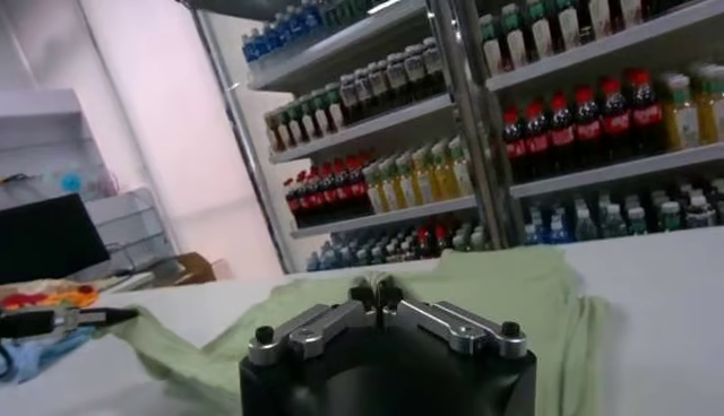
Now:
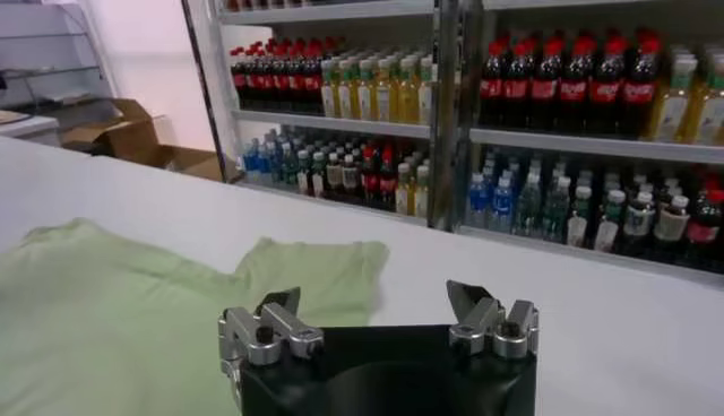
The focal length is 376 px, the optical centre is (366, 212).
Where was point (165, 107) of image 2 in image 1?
[222, 252]
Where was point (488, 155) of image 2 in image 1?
[531, 209]
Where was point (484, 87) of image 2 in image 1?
[511, 150]
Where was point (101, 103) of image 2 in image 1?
[166, 263]
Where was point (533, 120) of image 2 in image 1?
[563, 164]
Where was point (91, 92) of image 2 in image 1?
[157, 255]
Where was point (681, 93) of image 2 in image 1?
[687, 104]
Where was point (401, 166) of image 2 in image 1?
[454, 239]
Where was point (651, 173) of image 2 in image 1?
[694, 180]
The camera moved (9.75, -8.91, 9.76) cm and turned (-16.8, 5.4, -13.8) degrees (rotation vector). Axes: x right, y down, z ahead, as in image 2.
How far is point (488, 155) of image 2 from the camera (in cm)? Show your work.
In image 1: (531, 209)
Lens distortion: small
With the camera's turn undone = (531, 209) rotated by (16.8, -5.4, 13.8) degrees = (504, 135)
Parallax in y = 135 - 155 = -20 px
Pixels from centre = 135 - 212 = -77 px
Depth = (focal length * move down - pixels from centre * move ahead) / parallax = (376 * (-8.91) - (-77) * 9.76) / (-20) = (-3350.16 - (-751.52)) / (-20) = -2598.64 / (-20) = 129.9 cm
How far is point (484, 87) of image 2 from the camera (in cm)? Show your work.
In image 1: (511, 150)
Lens distortion: small
With the camera's turn undone = (511, 150) rotated by (16.8, -5.4, 13.8) degrees = (506, 69)
Parallax in x = 506 - 484 = 22 px
Pixels from centre = 506 - 366 = 140 px
Depth = (focal length * move right - pixels from centre * move ahead) / parallax = (376 * 9.75 - 140 * 9.76) / 22 = (3666 - 1366.4) / 22 = 2299.6 / 22 = 104.5 cm
